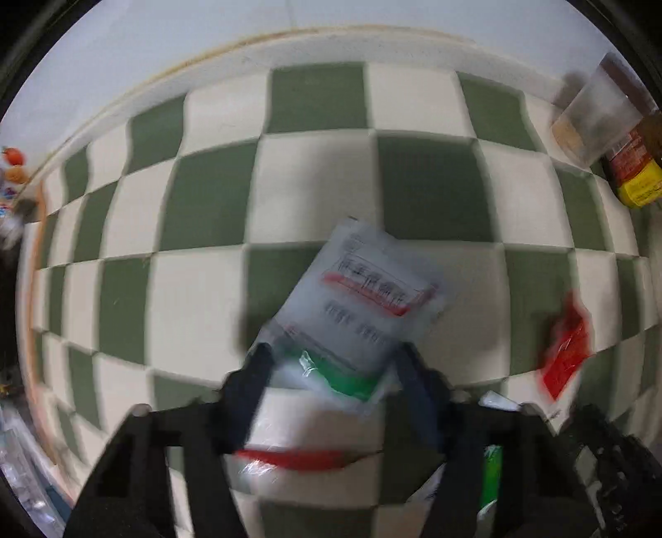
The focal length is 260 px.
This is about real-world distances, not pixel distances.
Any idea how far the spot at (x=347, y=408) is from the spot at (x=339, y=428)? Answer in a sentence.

The distance separating the spot at (x=347, y=408) and the spot at (x=339, y=428) is roughly 0.012 m.

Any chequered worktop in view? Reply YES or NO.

YES.

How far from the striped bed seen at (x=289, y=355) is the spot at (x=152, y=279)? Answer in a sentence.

I don't see the striped bed anywhere in the frame.

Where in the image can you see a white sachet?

(x=355, y=301)

